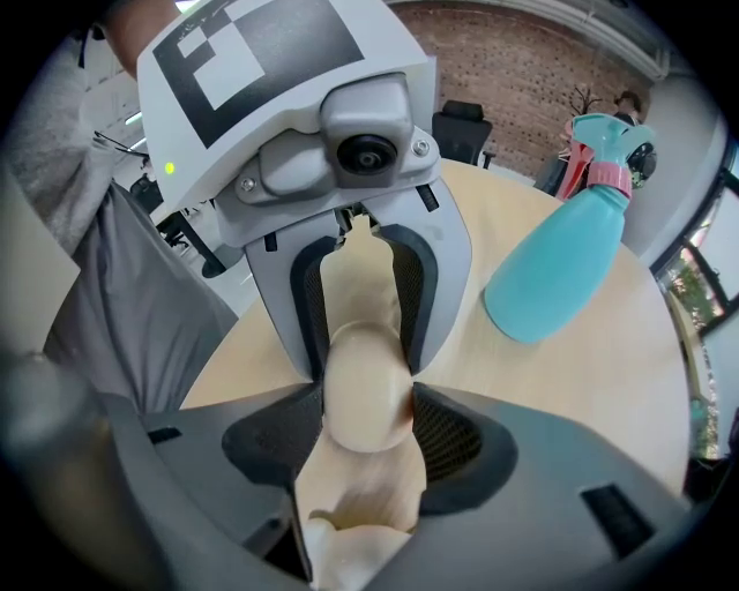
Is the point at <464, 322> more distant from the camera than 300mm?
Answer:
No.
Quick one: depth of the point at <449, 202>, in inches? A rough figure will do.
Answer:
4in.
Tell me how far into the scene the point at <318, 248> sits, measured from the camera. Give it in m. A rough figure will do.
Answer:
0.10m.
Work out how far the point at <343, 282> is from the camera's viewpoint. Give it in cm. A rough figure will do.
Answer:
19cm.
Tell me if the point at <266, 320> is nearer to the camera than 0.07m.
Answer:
No.
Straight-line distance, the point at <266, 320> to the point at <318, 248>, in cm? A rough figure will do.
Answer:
12cm.
